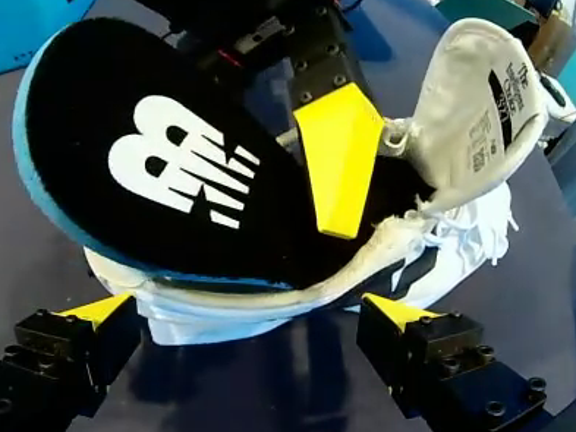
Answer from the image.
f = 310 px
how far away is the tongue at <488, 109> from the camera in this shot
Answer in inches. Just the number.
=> 4.0
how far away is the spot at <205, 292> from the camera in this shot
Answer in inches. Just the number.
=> 4.3
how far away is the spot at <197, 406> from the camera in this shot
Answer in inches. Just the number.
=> 6.3
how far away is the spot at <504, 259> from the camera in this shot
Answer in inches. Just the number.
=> 9.4
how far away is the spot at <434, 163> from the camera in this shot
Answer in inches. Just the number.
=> 5.4
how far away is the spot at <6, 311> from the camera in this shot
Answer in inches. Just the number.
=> 6.1
